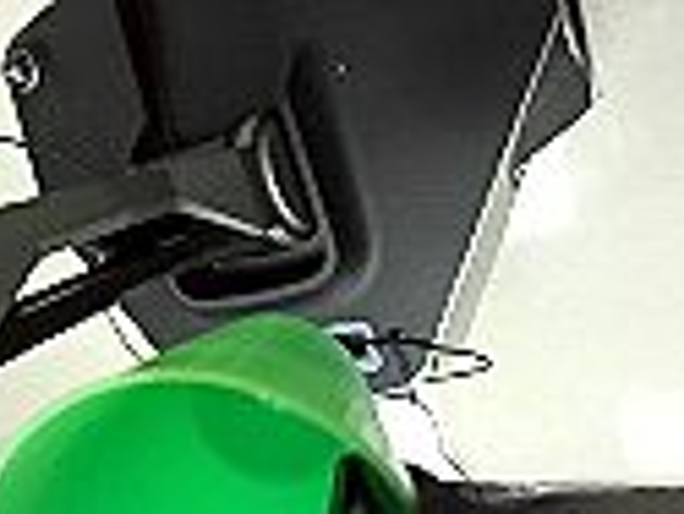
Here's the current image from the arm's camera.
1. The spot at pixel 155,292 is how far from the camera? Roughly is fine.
Approximately 23 inches
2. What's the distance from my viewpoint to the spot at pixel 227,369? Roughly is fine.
Approximately 5 inches
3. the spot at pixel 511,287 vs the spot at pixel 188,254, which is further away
The spot at pixel 511,287
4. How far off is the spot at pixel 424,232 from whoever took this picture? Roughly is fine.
Approximately 18 inches
